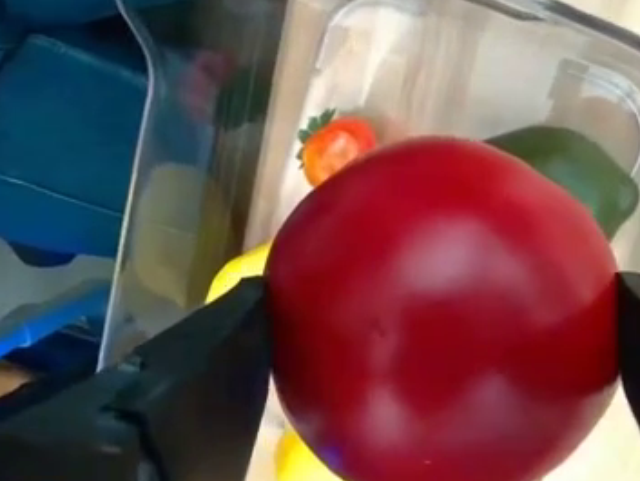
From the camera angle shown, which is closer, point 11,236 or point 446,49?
point 446,49

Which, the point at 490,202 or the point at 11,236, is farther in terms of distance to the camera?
the point at 11,236

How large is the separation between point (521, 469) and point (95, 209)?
1.677ft

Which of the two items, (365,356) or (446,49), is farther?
(446,49)

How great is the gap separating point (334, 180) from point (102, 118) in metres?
0.47

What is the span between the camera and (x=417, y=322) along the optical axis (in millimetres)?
86

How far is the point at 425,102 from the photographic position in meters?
0.24

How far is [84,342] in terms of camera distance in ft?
3.04

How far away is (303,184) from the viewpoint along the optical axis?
282 millimetres

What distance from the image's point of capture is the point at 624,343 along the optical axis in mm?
96

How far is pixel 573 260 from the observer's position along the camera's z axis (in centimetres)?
8.8

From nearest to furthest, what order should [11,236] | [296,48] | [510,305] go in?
1. [510,305]
2. [296,48]
3. [11,236]

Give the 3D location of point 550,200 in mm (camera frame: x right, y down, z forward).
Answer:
(37, -6, 93)

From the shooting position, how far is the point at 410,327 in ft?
0.28

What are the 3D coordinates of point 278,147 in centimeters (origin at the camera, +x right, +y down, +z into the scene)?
(-1.9, -4.4, 28.5)

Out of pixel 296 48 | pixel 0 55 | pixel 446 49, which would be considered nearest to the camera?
pixel 446 49

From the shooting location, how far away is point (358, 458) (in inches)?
3.69

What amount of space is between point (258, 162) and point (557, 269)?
220mm

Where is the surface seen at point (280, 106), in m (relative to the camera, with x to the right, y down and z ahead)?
(-0.018, -0.063, 0.279)

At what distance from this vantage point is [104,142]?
20.67 inches

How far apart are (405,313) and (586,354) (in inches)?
1.15

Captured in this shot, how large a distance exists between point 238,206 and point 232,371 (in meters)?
0.23

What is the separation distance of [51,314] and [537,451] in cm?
90.6
